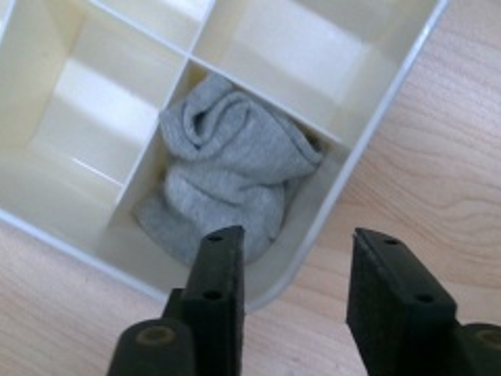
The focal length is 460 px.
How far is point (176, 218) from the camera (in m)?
0.173
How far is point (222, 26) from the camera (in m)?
0.171
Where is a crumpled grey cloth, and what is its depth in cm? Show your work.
Position in the image: (230, 178)
Opposite edges: (171, 254), (264, 102)
Apparent size = √((264 − 171)² + (254 − 102)²) = 178 px
Physical size ≈ 6.4 cm
Depth = focal length × physical size ÷ apparent size = 460 × 6.4 ÷ 178 = 16.5 cm
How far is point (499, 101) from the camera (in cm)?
19.3
